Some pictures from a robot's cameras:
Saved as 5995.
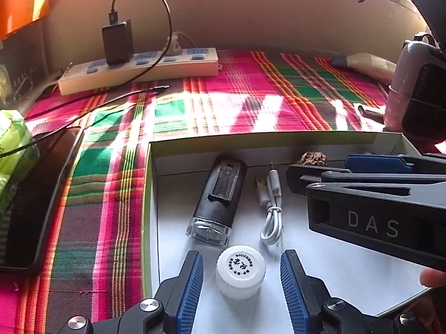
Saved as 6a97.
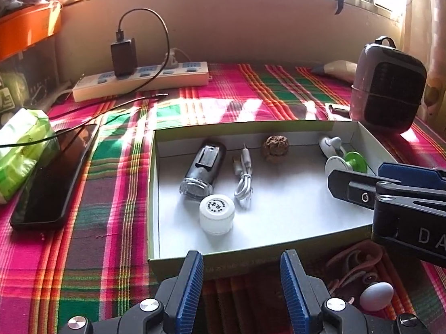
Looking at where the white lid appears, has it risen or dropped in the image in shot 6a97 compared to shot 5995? Risen.
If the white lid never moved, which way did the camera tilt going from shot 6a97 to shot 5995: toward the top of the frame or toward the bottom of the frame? Toward the top of the frame.
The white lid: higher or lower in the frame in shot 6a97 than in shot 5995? Higher.
